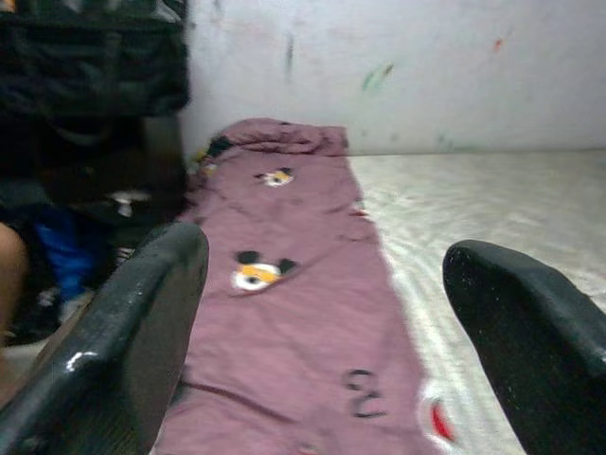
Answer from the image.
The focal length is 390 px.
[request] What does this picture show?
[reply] A long mauve cloth with cartoon faces printed on it lies on a pale, wrinkled surface beside a marked white wall, seen between two black gripper fingers.
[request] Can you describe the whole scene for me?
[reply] A mauve cloth with cartoon faces is stretched out over a pale, shiny surface, with its far end bunched up near a white wall that has green and red marks. On the left are a black bag, a dark area with assorted items including something blue, and a bit of someone's skin at the edge. Two black gripper fingers frame the view in the foreground.
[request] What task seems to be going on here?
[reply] It looks like the mauve cloth is being folded or spread out, though the gripper isn't holding it at this moment.
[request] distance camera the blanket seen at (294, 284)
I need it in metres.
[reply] 0.716 meters
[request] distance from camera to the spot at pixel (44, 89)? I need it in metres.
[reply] 0.860 meters
